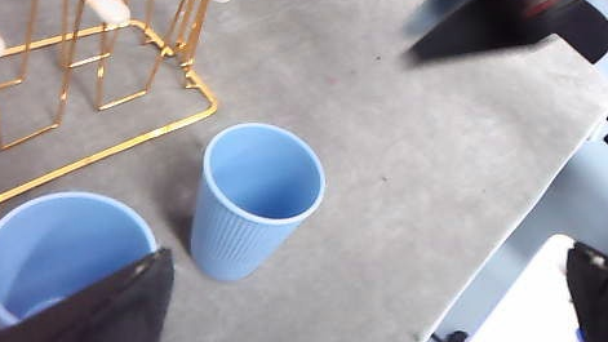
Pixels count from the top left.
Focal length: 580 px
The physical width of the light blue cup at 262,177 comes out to 77mm.
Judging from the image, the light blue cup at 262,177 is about 112mm long.
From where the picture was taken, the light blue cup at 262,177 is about 443mm away.
